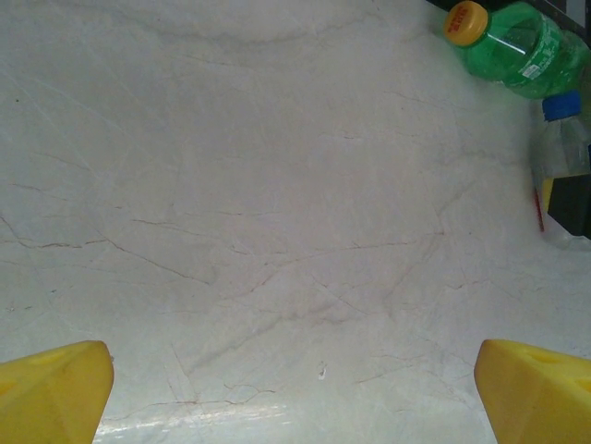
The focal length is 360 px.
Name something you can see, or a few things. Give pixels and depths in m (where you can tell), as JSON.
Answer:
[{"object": "green bottle", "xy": [522, 46], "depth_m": 0.289}, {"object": "clear bottle", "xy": [559, 139]}]

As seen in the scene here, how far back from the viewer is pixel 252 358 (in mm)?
223

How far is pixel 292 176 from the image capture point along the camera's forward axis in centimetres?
23.9

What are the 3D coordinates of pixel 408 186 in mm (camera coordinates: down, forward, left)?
(-30, 295, -96)

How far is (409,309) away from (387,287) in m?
0.032

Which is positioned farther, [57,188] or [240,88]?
[240,88]

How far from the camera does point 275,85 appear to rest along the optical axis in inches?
9.22

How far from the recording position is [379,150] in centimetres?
27.9

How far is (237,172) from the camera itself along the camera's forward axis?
220 millimetres

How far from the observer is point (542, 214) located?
1.315 ft

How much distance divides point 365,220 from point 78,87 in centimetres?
19.7

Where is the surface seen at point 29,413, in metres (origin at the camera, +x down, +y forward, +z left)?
(0.035, 0.065, 0.048)

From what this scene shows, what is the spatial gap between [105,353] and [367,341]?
0.213 meters

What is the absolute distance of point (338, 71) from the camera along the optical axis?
26.0cm

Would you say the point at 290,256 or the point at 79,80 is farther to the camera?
the point at 290,256

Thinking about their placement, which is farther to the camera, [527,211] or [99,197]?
[527,211]

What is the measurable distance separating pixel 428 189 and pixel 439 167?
2.3 centimetres

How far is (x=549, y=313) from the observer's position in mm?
407
